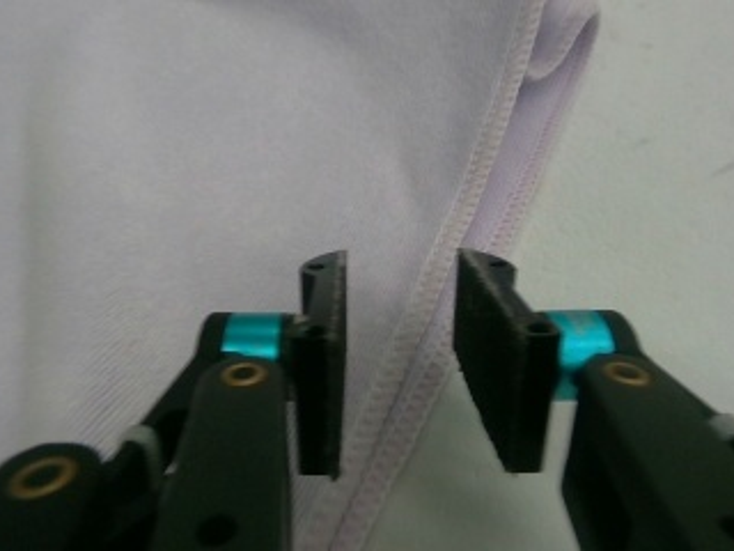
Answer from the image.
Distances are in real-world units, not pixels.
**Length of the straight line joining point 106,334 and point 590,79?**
About 6.5 inches.

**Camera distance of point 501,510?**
About 4.0 inches.

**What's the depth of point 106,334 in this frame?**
About 4.8 inches.

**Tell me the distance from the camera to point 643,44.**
About 6.8 inches.

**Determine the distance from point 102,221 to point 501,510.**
About 5.2 inches.

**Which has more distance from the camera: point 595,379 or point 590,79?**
Point 590,79.

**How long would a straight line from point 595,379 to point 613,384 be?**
About 0.1 inches.

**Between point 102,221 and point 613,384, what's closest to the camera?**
Point 613,384.

